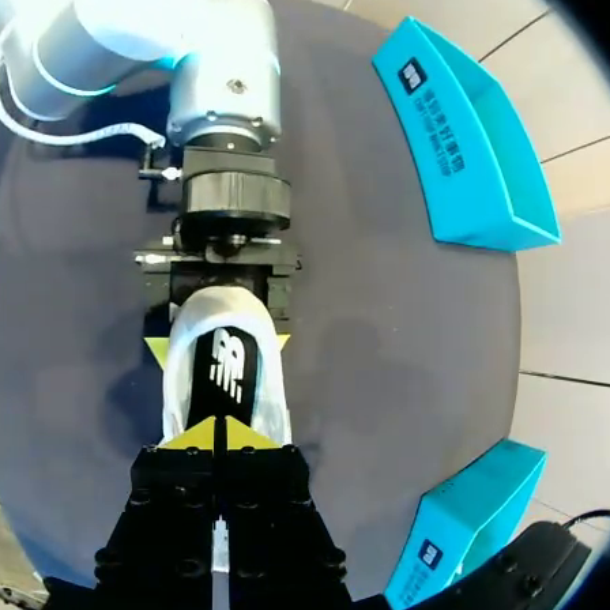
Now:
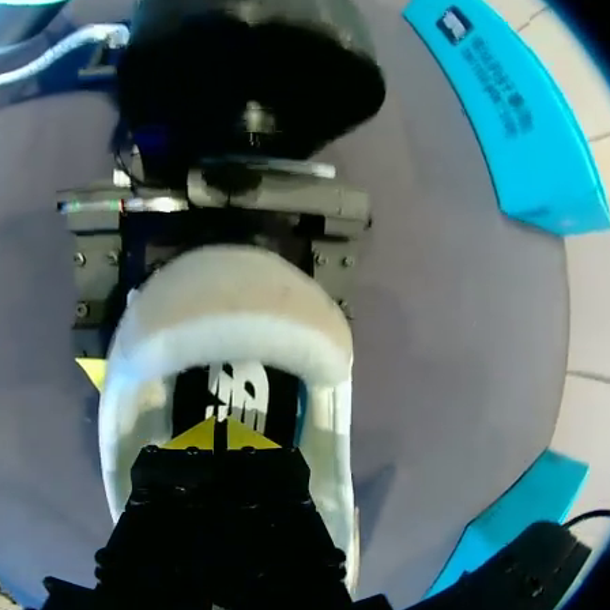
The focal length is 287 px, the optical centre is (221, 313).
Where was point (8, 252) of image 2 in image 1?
[74, 274]
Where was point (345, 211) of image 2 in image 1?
[284, 261]
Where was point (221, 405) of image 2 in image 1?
[219, 364]
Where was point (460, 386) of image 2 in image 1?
[391, 368]
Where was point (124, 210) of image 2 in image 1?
[171, 260]
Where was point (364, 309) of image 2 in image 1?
[308, 313]
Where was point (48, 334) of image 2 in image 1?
[106, 329]
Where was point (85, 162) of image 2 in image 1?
[128, 216]
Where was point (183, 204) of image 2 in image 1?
[201, 259]
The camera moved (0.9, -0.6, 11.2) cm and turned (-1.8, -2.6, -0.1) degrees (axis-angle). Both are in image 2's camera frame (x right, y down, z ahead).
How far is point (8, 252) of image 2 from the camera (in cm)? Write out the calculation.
Same point in image 1: (74, 274)
Lens distortion: too large to triangulate
Estimated depth ≈ 15.2 cm
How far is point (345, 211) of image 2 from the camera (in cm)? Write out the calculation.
Same point in image 1: (284, 261)
Lens distortion: too large to triangulate
Estimated depth ≈ 10.3 cm
